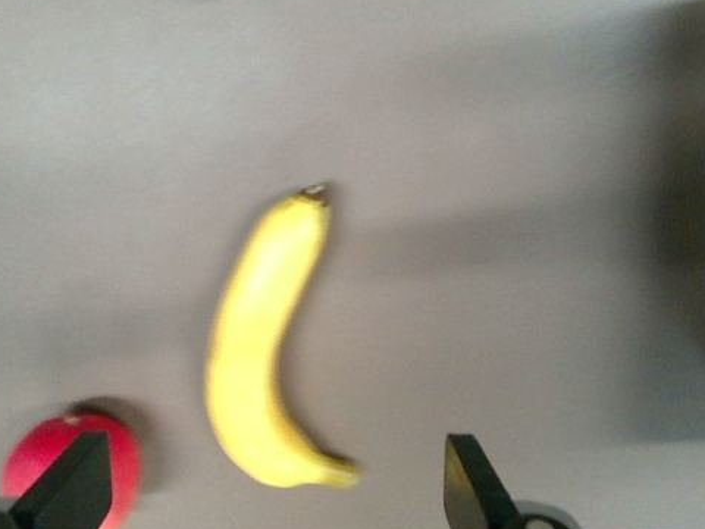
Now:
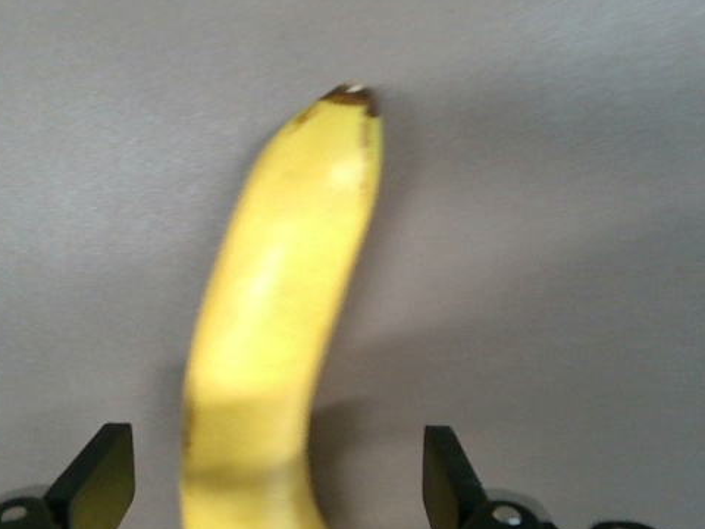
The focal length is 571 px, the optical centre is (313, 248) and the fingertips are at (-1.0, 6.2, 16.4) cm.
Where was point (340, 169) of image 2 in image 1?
[302, 234]
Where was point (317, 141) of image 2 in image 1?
[291, 219]
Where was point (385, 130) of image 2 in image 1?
[331, 212]
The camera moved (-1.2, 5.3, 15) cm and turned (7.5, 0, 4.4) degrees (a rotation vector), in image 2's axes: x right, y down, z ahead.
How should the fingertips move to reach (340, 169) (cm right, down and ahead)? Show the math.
In image 1: (302, 234)
Lens distortion: small
Without the rotation = (302, 234) rotated by (-7.5, 0, -4.4) degrees = (304, 310)
Shift in y = 310 − 169 = 141 px
Pixels from centre = 310 − 248 = 62 px
Depth = (focal length × move down − pixels from centre × move ahead) / shift = (571 × 5.3 − 62 × 15) / 141 = (3026.3 − 930) / 141 = 2096.3 / 141 = 14.9 cm
Right of the camera = (x − centre x) × depth / focal length = (340 − 313) × 14.9 / 571 = 0.7 cm
Down from the camera = (y − centre y) × depth / focal length = (169 − 248) × 14.9 / 571 = -2.1 cm
Offset = (right, down, depth) − fingertips = (0.7, -2.1, 14.9) − (-1.0, 6.2, 16.4) = (1.7, -8.3, -1.5) cm
Would closing now pinch that exact spot? no
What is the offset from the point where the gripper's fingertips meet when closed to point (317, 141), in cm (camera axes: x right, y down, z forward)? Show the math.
In image 1: (291, 219)
Lens distortion: small
Without the rotation = (291, 219) rotated by (-7.5, 0, -4.4) degrees = (292, 296)
Shift in y = 296 − 141 = 155 px
Pixels from centre = 296 − 248 = 48 px
Depth = (focal length × move down − pixels from centre × move ahead) / shift = (571 × 5.3 − 48 × 15) / 155 = (3026.3 − 720) / 155 = 2306.3 / 155 = 14.9 cm
Right of the camera = (x − centre x) × depth / focal length = (317 − 313) × 14.9 / 571 = 0.1 cm
Down from the camera = (y − centre y) × depth / focal length = (141 − 248) × 14.9 / 571 = -2.8 cm
Offset = (right, down, depth) − fingertips = (0.1, -2.8, 14.9) − (-1.0, 6.2, 16.4) = (1.1, -9.0, -1.5) cm
Would closing now pinch that exact spot? no
